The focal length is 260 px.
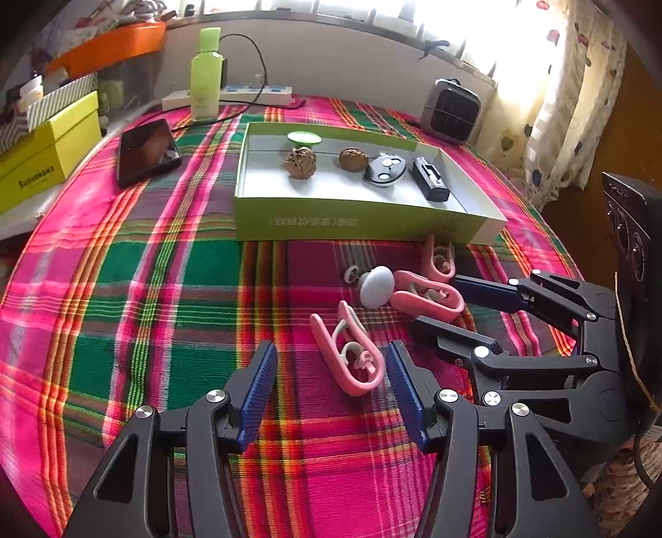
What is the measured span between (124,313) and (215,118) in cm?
33.3

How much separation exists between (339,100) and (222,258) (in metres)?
0.508

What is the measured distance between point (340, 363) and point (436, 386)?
0.163 feet

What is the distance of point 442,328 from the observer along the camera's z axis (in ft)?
0.403

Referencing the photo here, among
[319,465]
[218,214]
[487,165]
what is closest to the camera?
[319,465]

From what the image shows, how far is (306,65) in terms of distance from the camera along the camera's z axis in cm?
45.3

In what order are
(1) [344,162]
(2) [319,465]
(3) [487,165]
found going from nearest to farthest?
(2) [319,465] < (1) [344,162] < (3) [487,165]

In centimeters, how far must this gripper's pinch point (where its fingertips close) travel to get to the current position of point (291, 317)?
2.8

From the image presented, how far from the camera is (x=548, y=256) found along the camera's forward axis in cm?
25.8

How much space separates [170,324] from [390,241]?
0.537 feet

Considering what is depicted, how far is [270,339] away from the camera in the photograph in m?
0.129

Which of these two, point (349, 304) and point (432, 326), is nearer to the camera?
point (432, 326)

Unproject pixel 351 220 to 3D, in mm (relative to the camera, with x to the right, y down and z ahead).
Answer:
(14, -40, 166)

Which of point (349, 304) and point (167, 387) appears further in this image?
point (349, 304)

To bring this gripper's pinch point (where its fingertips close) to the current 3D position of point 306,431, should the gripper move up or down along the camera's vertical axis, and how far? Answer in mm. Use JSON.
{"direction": "down", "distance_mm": 36}

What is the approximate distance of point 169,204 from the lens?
174 millimetres

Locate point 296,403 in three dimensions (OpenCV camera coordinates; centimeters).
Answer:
(-1.7, 5.9, 11.2)

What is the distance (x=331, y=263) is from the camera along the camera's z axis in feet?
0.554

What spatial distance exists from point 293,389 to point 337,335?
3.6 centimetres

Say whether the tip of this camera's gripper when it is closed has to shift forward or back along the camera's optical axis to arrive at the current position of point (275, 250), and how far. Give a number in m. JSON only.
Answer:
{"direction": "forward", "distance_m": 0.034}

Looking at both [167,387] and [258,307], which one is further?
[258,307]

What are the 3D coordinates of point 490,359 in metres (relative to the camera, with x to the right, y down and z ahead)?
(0.072, 0.035, 0.094)

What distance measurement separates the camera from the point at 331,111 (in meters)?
0.393

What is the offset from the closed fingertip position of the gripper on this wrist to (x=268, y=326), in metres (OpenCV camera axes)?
(-0.033, -0.010, 0.003)

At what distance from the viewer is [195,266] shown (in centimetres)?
14.6

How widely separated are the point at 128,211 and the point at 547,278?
0.332 metres

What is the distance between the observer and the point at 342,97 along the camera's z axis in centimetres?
53.5
